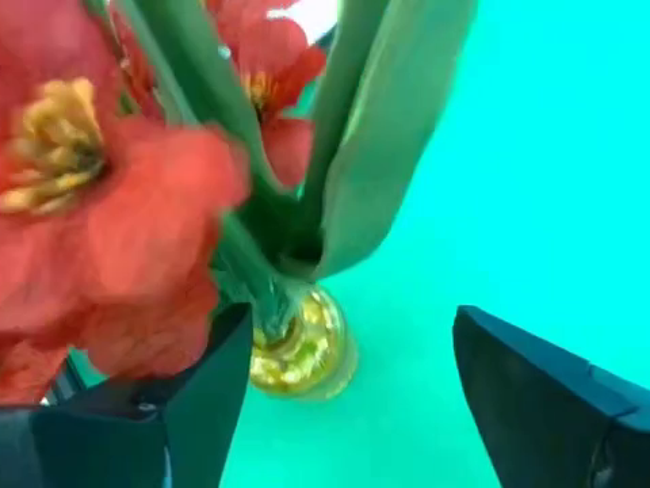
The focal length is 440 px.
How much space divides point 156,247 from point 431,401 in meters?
0.264

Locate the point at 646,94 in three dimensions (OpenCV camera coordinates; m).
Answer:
(0.241, -0.112, 0.336)

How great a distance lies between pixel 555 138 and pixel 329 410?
0.259m

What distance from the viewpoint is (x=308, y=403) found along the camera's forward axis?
29.7 cm

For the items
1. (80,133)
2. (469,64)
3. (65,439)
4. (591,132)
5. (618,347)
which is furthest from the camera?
(469,64)

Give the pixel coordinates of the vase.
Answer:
[304,344]

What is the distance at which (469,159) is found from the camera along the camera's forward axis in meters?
0.342

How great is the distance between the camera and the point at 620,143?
1.069 feet

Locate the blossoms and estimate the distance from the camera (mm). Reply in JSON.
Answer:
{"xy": [49, 176], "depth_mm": 62}

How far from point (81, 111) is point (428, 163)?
12.26 inches

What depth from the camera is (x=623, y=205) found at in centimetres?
31.0

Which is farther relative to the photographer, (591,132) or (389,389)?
(591,132)

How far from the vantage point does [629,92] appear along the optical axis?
339 millimetres

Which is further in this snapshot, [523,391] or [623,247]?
[623,247]

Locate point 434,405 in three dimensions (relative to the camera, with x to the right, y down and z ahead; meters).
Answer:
(0.070, 0.105, 0.284)

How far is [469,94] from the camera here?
1.194ft

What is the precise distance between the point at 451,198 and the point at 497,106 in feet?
0.294

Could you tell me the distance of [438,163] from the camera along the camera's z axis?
0.346 metres

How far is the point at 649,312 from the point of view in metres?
0.283
